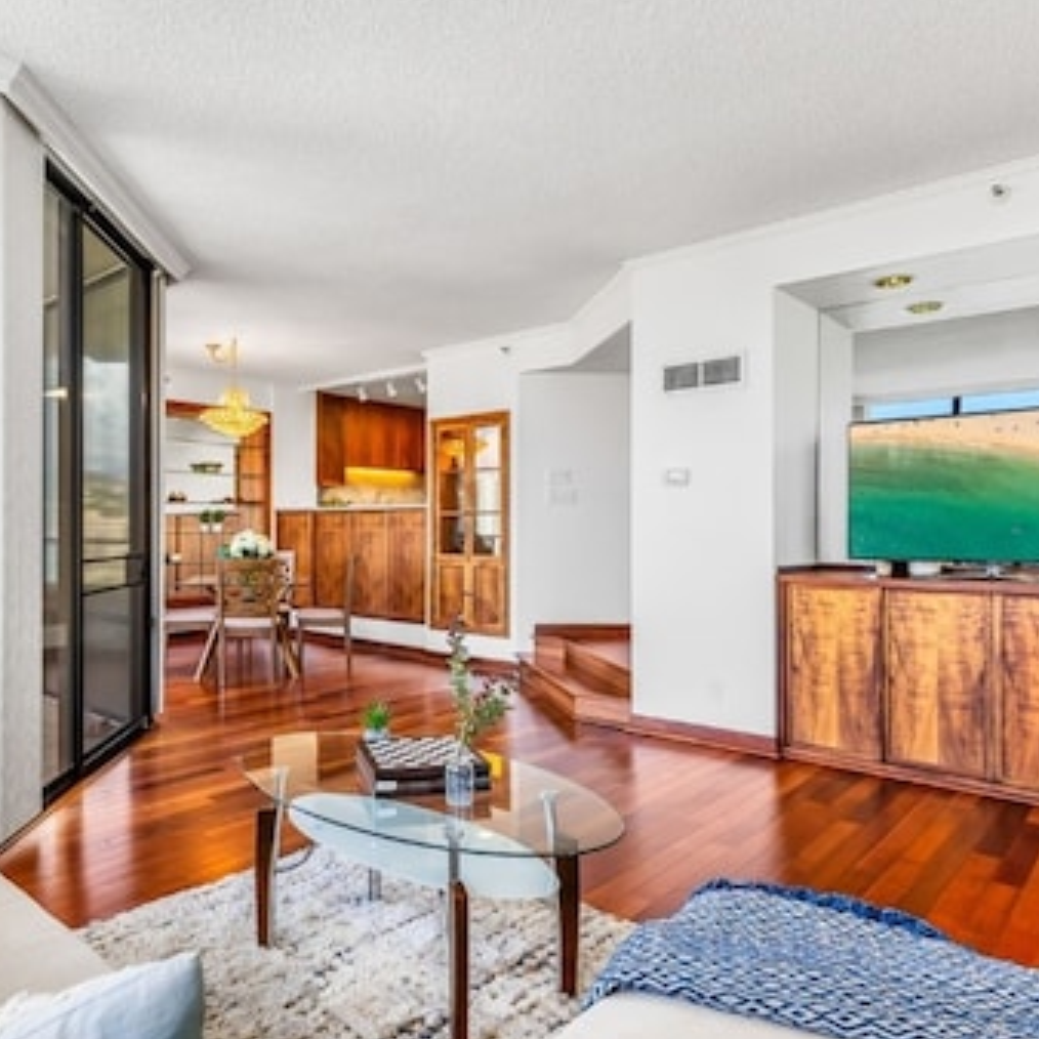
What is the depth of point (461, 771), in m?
2.22
